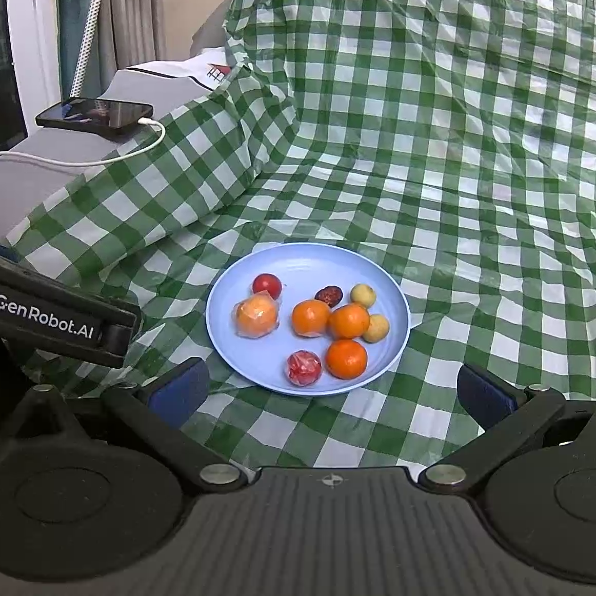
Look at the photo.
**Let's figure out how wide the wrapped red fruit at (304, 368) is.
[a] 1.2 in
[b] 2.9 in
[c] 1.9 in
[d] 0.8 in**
[a]

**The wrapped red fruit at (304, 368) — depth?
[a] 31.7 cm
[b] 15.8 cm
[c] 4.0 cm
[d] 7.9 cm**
[a]

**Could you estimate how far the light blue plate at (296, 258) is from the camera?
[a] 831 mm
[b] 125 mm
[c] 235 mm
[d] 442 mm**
[d]

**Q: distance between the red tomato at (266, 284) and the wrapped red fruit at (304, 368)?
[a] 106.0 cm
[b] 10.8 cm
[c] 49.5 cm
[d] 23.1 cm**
[b]

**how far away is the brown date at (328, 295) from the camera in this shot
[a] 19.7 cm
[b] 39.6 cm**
[b]

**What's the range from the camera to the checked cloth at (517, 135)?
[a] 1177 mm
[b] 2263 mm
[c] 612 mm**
[c]

